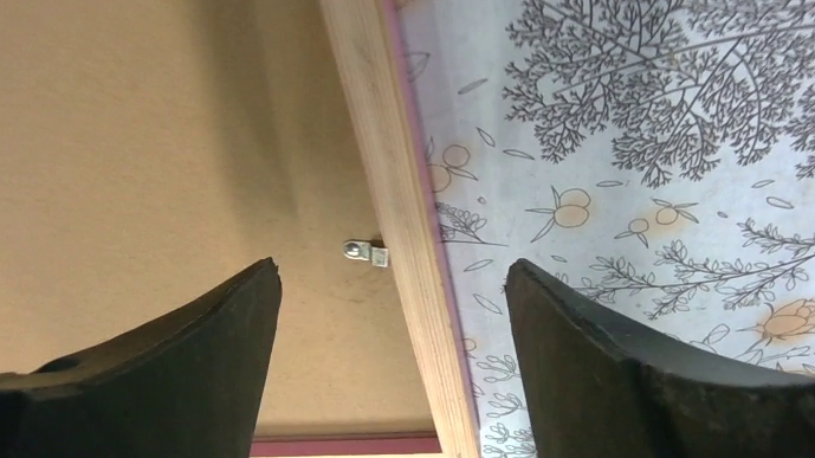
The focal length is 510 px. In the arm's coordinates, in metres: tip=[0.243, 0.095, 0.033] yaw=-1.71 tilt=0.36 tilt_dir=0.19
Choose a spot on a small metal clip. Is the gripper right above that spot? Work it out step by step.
Small metal clip: at (359, 250)
Spot straight below the gripper: (398, 237)
Gap right in the image ≈ -0.014 m
Gap up in the image ≈ -0.010 m
Image right, in the arm's axes = (cos(yaw), sin(yaw)) = (cos(-1.71), sin(-1.71)) = (-0.139, -0.990)
Image up, in the arm's axes = (-sin(yaw), cos(yaw)) = (0.990, -0.139)
Move = gap right × image right + gap up × image up = -0.014 × (-0.139, -0.990) + (-0.010) × (0.990, -0.139) = (-0.008, 0.015) m
Goal = tip + move = (0.243, 0.095) + (-0.008, 0.015) = (0.235, 0.110) m
Length of the move = √((-0.008)² + 0.015²) = 0.017 m
Lined up (within 0.02 m)? 0.017 < 0.02, so yes
